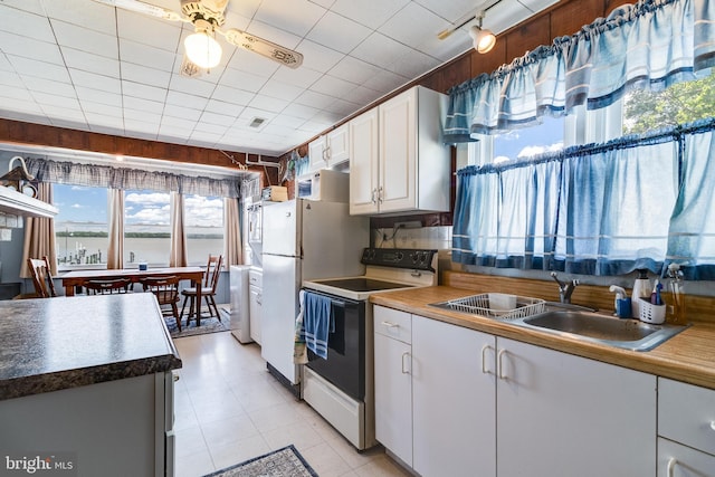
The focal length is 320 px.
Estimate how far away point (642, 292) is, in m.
1.317
